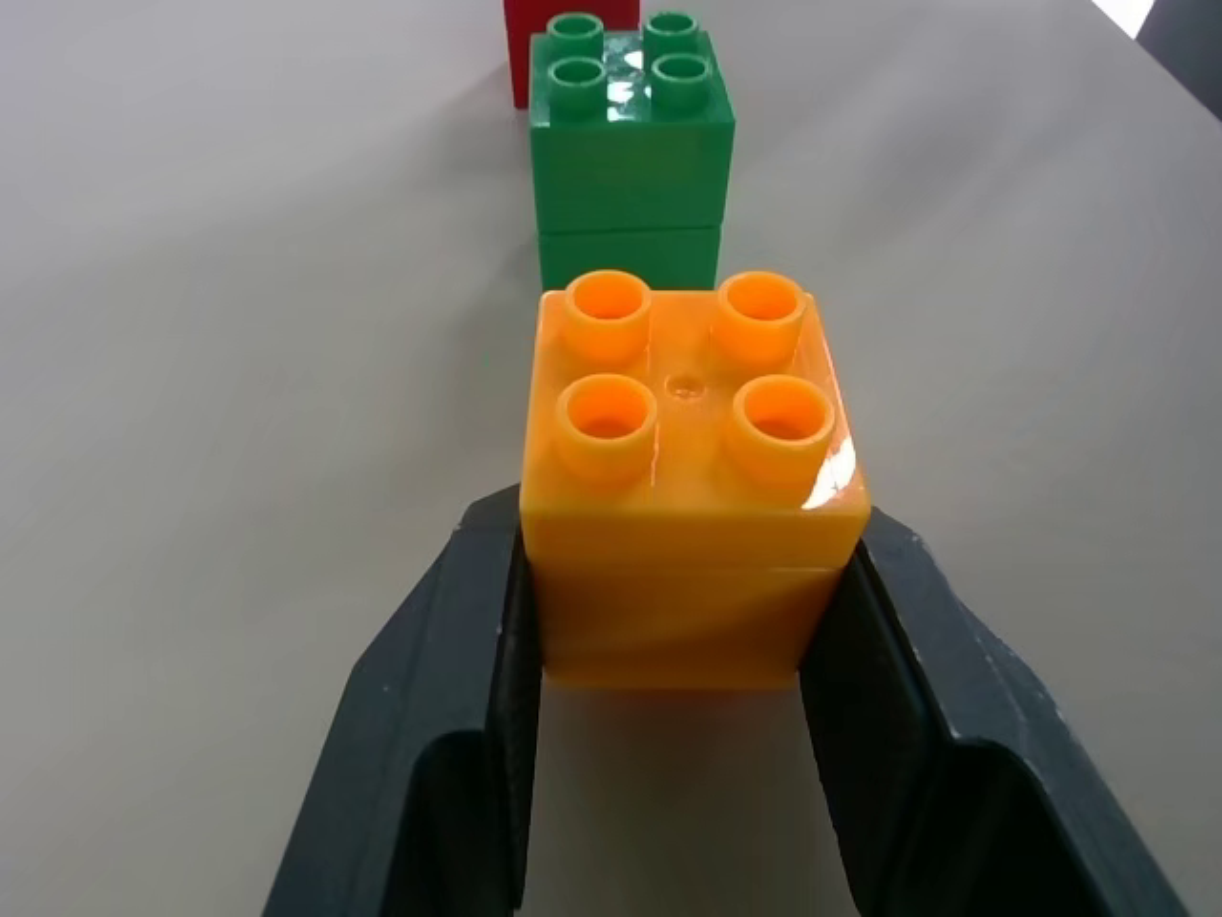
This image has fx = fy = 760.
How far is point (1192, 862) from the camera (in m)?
0.077
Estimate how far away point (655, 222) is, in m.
0.120
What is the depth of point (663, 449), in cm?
7.4
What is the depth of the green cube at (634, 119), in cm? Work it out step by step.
Physical size: about 3.0 cm
Opposite edges: (532, 125), (734, 115)
Size in pixels = sqrt((734 - 532)^2 + (125 - 115)^2) = 202 px
Distance = focal length * physical size / size in pixels = 760 * 3.0 / 202 = 11.3 cm
